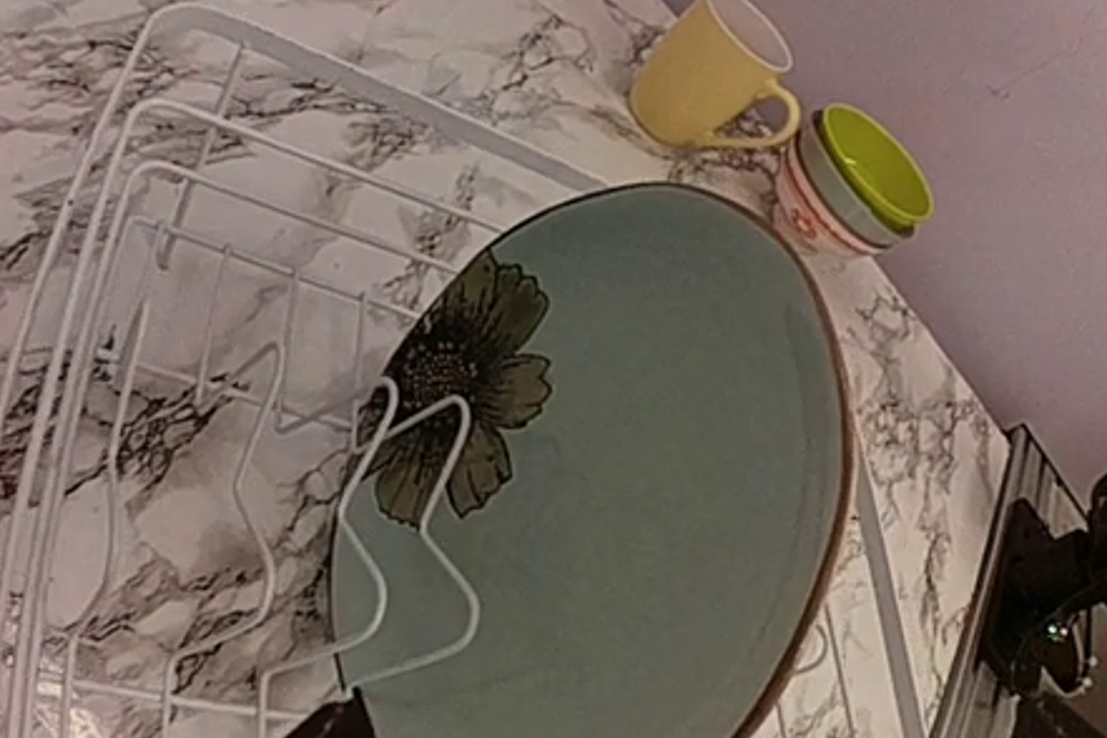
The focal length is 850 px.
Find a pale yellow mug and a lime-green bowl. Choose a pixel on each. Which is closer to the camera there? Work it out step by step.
Pale yellow mug: pixel (719, 64), depth: about 54.8 cm
Lime-green bowl: pixel (902, 209), depth: about 64.5 cm
Depths: 54.8 < 64.5
Closer to the camera: pale yellow mug
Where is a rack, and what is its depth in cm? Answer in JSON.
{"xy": [227, 272], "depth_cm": 31.8}
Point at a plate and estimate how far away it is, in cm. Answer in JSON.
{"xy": [646, 503], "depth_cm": 21.3}
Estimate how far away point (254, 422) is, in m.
0.295
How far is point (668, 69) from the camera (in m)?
0.570
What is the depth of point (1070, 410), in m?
0.767
